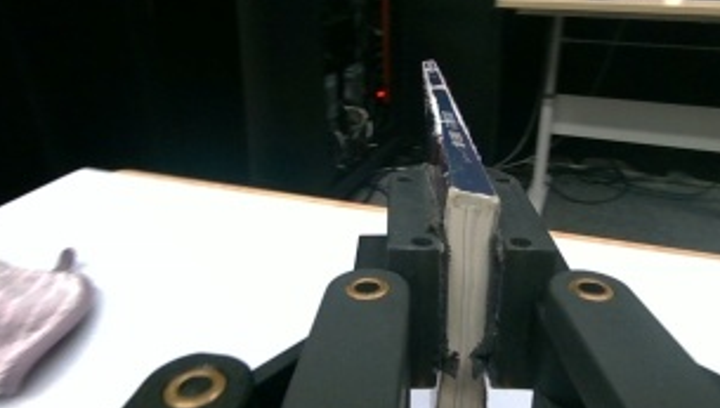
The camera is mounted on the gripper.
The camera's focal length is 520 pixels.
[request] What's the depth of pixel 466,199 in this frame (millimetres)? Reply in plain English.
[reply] The camera sees pixel 466,199 at a depth of 77 mm.
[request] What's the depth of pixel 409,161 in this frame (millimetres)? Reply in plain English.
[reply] The camera sees pixel 409,161 at a depth of 2141 mm.
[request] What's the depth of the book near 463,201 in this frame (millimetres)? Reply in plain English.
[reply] The camera sees the book near 463,201 at a depth of 78 mm.
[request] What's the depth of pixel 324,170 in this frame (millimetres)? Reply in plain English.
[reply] The camera sees pixel 324,170 at a depth of 1741 mm.
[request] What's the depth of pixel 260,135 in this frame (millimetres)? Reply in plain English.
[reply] The camera sees pixel 260,135 at a depth of 1511 mm.
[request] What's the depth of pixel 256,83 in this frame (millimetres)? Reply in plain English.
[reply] The camera sees pixel 256,83 at a depth of 1444 mm.
